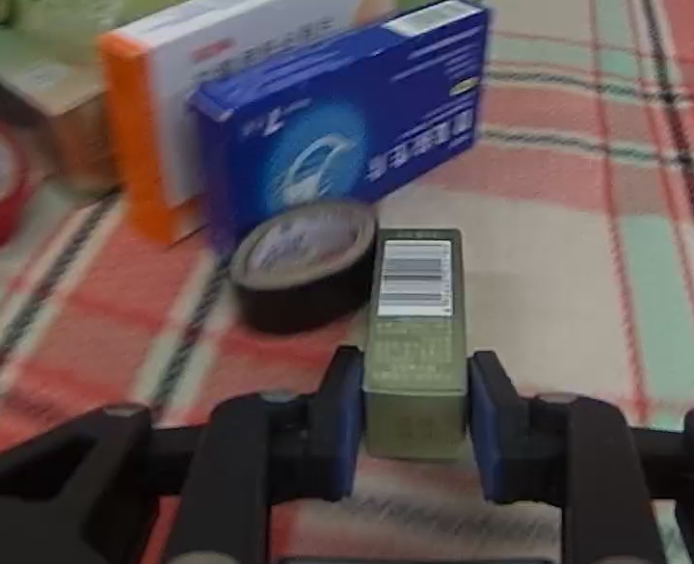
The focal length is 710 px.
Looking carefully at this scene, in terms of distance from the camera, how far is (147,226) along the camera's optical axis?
0.219 meters

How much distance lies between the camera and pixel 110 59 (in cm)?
18.4

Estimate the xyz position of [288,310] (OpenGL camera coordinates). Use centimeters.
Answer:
(-1.5, -0.8, -18.6)

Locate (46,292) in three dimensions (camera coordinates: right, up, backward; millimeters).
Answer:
(-91, -5, -204)

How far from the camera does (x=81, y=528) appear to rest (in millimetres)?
69

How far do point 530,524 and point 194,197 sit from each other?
13.5 centimetres

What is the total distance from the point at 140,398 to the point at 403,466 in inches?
2.68

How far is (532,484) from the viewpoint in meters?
0.094

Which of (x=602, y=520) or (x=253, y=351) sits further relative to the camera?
(x=253, y=351)

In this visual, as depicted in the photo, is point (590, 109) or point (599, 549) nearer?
point (599, 549)

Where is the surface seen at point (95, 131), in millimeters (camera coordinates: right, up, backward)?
(-83, 47, -222)

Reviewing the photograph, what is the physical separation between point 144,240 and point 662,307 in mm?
161

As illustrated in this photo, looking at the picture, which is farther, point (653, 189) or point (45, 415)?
point (653, 189)

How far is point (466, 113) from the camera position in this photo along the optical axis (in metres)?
0.238

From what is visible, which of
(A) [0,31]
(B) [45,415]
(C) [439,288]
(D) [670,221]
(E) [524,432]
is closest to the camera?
(E) [524,432]

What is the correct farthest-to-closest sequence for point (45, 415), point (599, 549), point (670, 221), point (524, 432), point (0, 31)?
1. point (0, 31)
2. point (670, 221)
3. point (45, 415)
4. point (524, 432)
5. point (599, 549)

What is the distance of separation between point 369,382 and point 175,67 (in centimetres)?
10.9

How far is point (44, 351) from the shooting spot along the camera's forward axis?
187mm

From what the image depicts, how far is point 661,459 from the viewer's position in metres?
0.087

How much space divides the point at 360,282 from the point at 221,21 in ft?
0.273

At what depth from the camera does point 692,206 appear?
23.6 cm

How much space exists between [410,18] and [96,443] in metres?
0.173

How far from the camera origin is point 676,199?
240 mm
